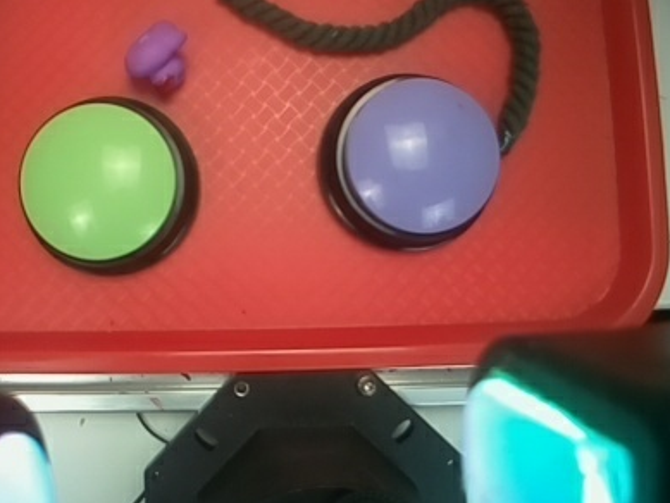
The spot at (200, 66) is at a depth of 281 millimeters.
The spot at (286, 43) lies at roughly 288 millimeters from the camera.
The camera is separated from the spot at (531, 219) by 307 millimeters.
